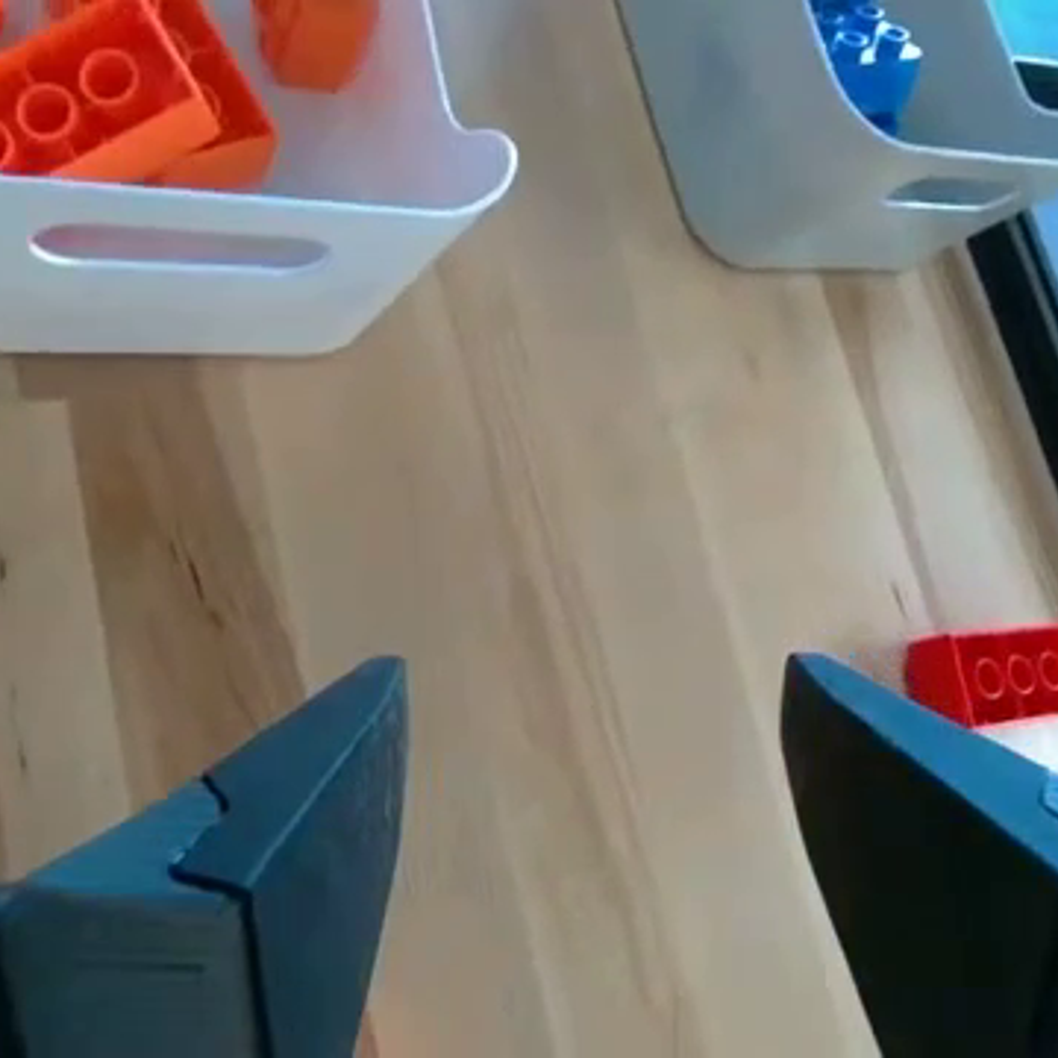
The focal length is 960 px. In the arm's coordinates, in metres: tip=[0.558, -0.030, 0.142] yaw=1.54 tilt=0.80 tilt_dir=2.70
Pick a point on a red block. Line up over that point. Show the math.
Red block: pixel (988, 677)
Where the gripper would land: (332, 792)
Gap right in the picture ≈ 0.212 m
Gap up in the picture ≈ 0.045 m
Picture right, in the arm's axes = (cos(yaw), sin(yaw)) = (cos(1.54), sin(1.54)) = (0.031, 1.000)
Picture up, in the arm's axes = (-sin(yaw), cos(yaw)) = (-1.000, 0.031)
Move = gap right × picture right + gap up × picture up = 0.212 × (0.031, 1.000) + 0.045 × (-1.000, 0.031) = (-0.038, 0.213) m
Goal = tip + move = (0.558, -0.030) + (-0.038, 0.213) = (0.520, 0.183) m
Distance to move = √((-0.038)² + 0.213²) = 0.216 m
Already lined up (within 0.02 m)? 0.216 ≥ 0.02, so no
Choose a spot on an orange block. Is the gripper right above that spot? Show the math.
Orange block: pixel (336, 42)
Where the gripper would land: (332, 792)
Gap right in the picture ≈ -0.022 m
Gap up in the picture ≈ 0.193 m
Picture right, in the arm's axes = (cos(yaw), sin(yaw)) = (cos(1.54), sin(1.54)) = (0.031, 1.000)
Picture up, in the arm's axes = (-sin(yaw), cos(yaw)) = (-1.000, 0.031)
Move = gap right × picture right + gap up × picture up = -0.022 × (0.031, 1.000) + 0.193 × (-1.000, 0.031) = (-0.194, -0.016) m
Goal = tip + move = (0.558, -0.030) + (-0.194, -0.016) = (0.364, -0.046) m
Distance to move = √((-0.194)² + (-0.016)²) = 0.195 m
Lined up (within 0.02 m)? 0.195 ≥ 0.02, so no
